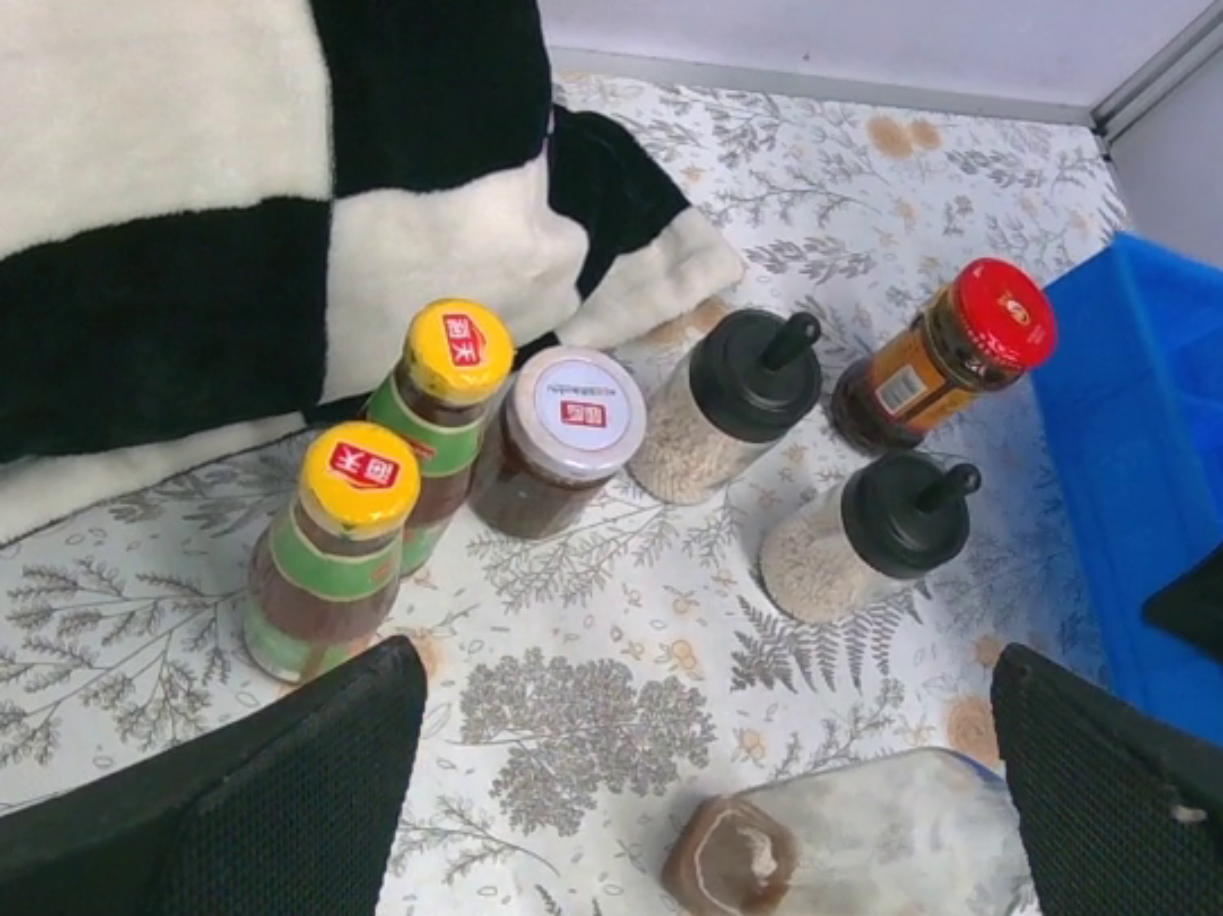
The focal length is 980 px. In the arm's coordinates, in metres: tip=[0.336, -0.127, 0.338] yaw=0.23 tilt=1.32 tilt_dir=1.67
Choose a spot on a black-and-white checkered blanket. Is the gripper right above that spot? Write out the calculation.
Black-and-white checkered blanket: pixel (136, 186)
Where the gripper would land: (375, 850)
Gap right in the picture: about -0.123 m
Gap up in the picture: about 0.181 m
Picture right, in the arm's axes = (cos(yaw), sin(yaw)) = (cos(0.23), sin(0.23)) = (0.974, 0.228)
Picture up, in the arm's axes = (-sin(yaw), cos(yaw)) = (-0.228, 0.974)
Move = gap right * picture right + gap up * picture up = -0.123 * (0.974, 0.228) + 0.181 * (-0.228, 0.974) = (-0.161, 0.148) m
Target = tip + move = (0.336, -0.127) + (-0.161, 0.148) = (0.175, 0.021) m
Length of the move = sqrt((-0.161)^2 + 0.148^2) = 0.219 m
Lined up (within 0.02 m)? 0.219 >= 0.02, so no
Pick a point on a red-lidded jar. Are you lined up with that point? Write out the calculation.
Red-lidded jar: pixel (982, 333)
Where the gripper would land: (375, 850)
Gap right in the picture: about 0.246 m
Gap up in the picture: about 0.256 m
Picture right, in the arm's axes = (cos(yaw), sin(yaw)) = (cos(0.23), sin(0.23)) = (0.974, 0.228)
Picture up, in the arm's axes = (-sin(yaw), cos(yaw)) = (-0.228, 0.974)
Move = gap right * picture right + gap up * picture up = 0.246 * (0.974, 0.228) + 0.256 * (-0.228, 0.974) = (0.181, 0.305) m
Target = tip + move = (0.336, -0.127) + (0.181, 0.305) = (0.517, 0.178) m
Length of the move = sqrt(0.181^2 + 0.305^2) = 0.355 m
Lined up (within 0.02 m)? 0.355 >= 0.02, so no
